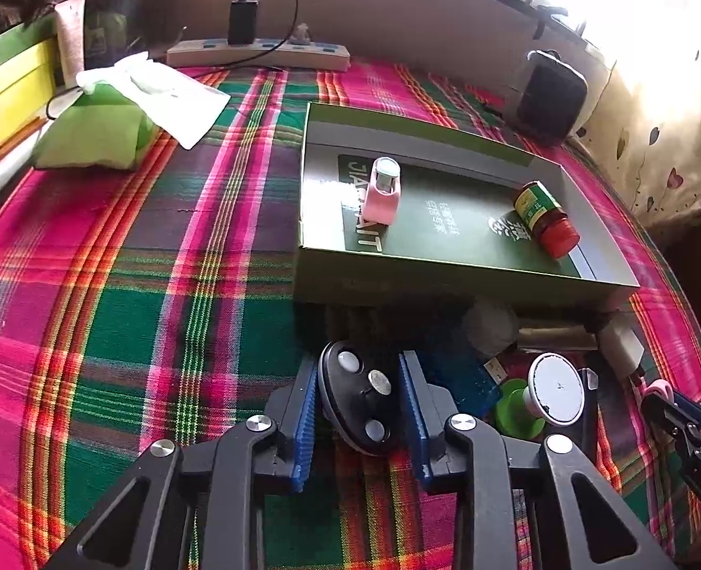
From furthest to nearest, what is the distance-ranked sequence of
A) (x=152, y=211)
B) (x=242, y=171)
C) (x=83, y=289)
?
(x=242, y=171) > (x=152, y=211) > (x=83, y=289)

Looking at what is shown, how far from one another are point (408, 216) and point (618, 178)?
625 mm

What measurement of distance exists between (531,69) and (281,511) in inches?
20.38

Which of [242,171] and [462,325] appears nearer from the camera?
[462,325]

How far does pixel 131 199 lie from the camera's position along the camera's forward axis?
16.3cm

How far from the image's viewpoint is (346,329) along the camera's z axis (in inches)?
5.65

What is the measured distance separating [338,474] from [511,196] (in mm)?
251

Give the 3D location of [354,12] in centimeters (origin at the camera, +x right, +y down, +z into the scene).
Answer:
(0.5, -47.9, 41.7)

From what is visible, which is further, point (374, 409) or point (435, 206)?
point (435, 206)

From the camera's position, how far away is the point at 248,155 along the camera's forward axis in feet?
0.679

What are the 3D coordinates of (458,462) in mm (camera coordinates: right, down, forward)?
(26, 44, 68)

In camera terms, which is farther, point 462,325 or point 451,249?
point 451,249

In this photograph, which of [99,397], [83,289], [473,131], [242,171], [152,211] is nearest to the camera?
[99,397]

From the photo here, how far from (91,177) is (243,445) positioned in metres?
0.220

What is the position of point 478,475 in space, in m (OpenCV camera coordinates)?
(0.028, 0.042, 0.058)

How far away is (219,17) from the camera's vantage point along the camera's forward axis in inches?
15.78

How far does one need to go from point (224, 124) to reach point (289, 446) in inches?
9.83

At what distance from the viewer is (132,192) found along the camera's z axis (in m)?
0.167

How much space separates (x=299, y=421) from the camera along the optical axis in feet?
0.266

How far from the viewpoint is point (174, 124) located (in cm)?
17.4

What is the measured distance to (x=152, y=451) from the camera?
63mm

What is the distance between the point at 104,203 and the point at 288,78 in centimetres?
26.3

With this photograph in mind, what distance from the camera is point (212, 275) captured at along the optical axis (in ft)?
0.478
